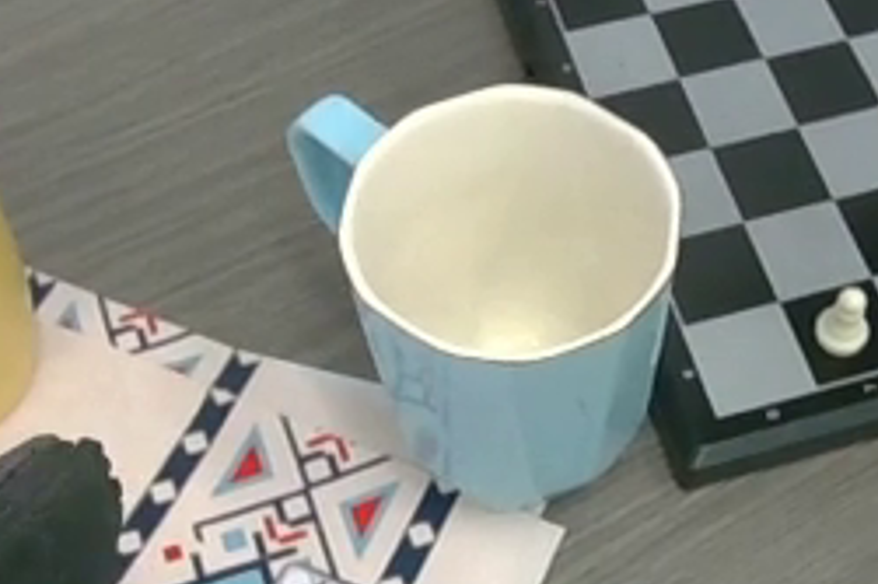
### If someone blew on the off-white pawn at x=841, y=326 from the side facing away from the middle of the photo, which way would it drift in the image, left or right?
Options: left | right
left

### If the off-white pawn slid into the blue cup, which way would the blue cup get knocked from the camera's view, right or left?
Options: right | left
left

